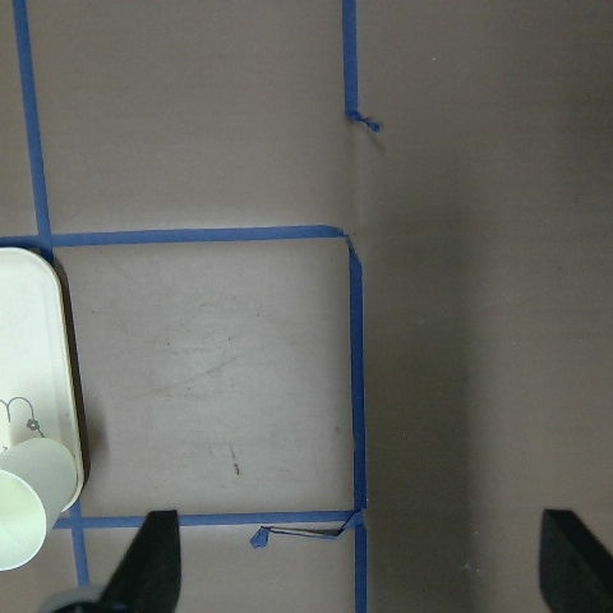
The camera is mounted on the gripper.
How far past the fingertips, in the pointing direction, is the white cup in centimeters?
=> 28.6
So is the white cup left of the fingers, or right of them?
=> left
